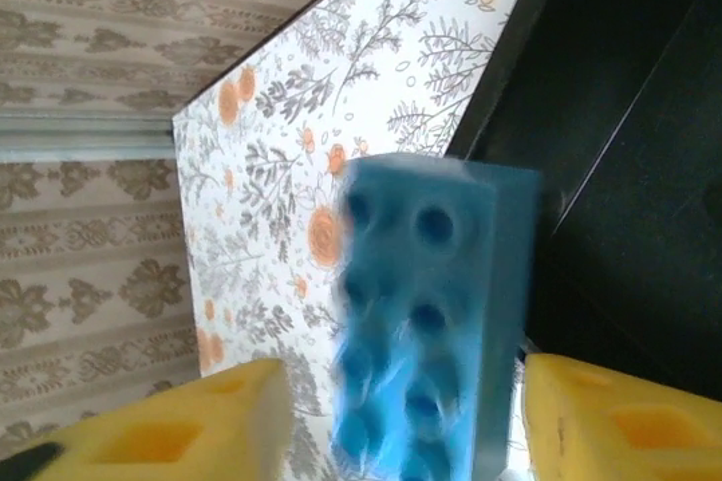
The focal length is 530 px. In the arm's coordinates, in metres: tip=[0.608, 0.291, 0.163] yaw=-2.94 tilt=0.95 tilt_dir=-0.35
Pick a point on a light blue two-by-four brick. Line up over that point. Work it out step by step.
Light blue two-by-four brick: pixel (433, 284)
Spot straight below the gripper: (407, 379)
Gap right in the picture ≈ 0.012 m
Gap up in the picture ≈ 0.020 m
Picture right, in the arm's axes = (cos(yaw), sin(yaw)) = (cos(-2.94), sin(-2.94)) = (-0.980, -0.200)
Picture up, in the arm's axes = (-sin(yaw), cos(yaw)) = (0.200, -0.980)
Move = gap right × picture right + gap up × picture up = 0.012 × (-0.980, -0.200) + 0.020 × (0.200, -0.980) = (-0.008, -0.022) m
Goal = tip + move = (0.608, 0.291) + (-0.008, -0.022) = (0.600, 0.269) m
Distance to move = √((-0.008)² + (-0.022)²) = 0.023 m
Lined up before moving (within 0.02 m)? 0.023 ≥ 0.02, so no
